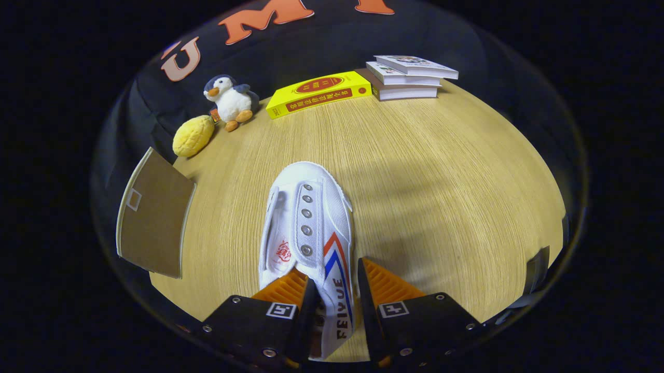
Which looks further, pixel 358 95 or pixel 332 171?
pixel 358 95

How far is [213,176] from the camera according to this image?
0.308 meters

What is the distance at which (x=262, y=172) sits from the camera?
26.9cm

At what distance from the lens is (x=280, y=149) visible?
29.0 centimetres

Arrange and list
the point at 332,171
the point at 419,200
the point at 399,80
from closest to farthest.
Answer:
the point at 419,200 → the point at 332,171 → the point at 399,80

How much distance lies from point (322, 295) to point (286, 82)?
756mm

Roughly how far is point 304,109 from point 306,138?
0.141 meters

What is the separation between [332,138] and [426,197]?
0.605 feet

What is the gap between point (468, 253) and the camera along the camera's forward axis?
13.5 centimetres

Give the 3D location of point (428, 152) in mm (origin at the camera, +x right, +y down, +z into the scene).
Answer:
(131, -68, 216)

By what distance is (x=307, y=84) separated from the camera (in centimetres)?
38.9

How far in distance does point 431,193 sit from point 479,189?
0.076m

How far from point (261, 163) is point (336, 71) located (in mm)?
536

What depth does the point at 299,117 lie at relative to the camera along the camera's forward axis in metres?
0.340

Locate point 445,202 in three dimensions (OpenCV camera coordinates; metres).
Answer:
(0.127, 0.012, 0.174)

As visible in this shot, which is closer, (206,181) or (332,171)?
(332,171)

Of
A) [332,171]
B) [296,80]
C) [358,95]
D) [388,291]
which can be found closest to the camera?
[388,291]

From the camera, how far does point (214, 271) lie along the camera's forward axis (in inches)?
7.28

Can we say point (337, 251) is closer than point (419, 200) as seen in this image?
Yes

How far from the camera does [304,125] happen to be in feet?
1.036

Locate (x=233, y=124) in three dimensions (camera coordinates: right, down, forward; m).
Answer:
(-0.308, -0.236, 0.395)

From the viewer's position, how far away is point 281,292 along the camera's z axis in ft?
0.300

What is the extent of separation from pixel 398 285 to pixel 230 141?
490mm
